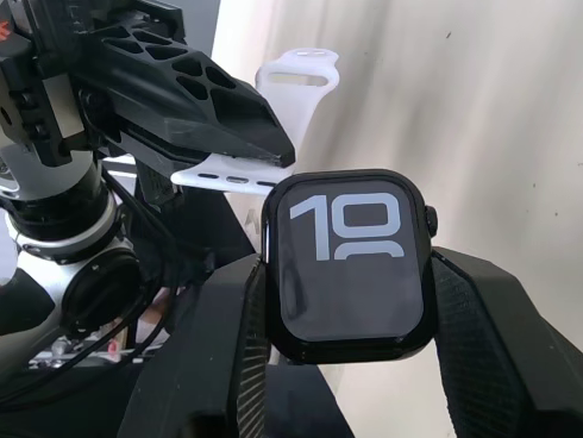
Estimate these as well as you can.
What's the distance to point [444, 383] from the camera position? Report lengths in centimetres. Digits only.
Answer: 8.8
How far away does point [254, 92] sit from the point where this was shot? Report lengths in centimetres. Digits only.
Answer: 11.8
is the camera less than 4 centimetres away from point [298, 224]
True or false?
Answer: False.
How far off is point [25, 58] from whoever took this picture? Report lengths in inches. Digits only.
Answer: 4.7
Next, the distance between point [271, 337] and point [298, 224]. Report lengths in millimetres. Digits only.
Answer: 24
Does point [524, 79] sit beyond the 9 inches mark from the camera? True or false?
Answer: False.
